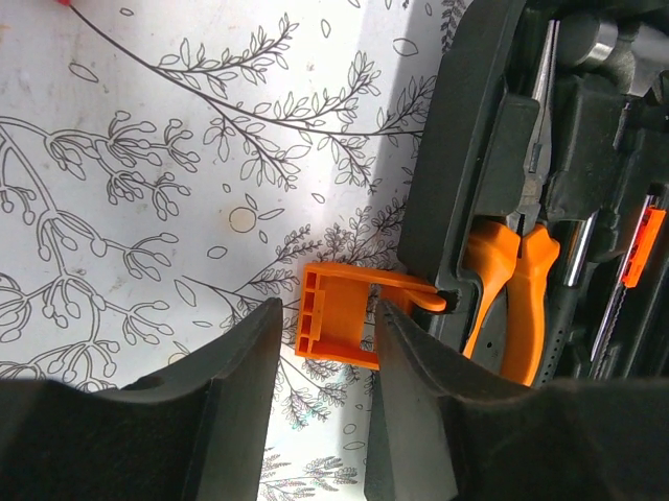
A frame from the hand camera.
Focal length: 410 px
Which horizontal direction in the image must a gripper holding the pliers at pixel [512, 253] go to deliver it to the hammer at pixel [630, 52], right or left? Format: JSON
Answer:
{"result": "right"}
Numbering them 1 and 2 from the left in this photo, which gets number 1, the orange latch at pixel [336, 289] or the pliers at pixel [512, 253]? Format: JSON
Answer:
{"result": "the orange latch"}
To centre the hammer at pixel [630, 52] by trimming the frame, which side should I trim, right or left? Format: JSON
Answer:
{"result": "left"}
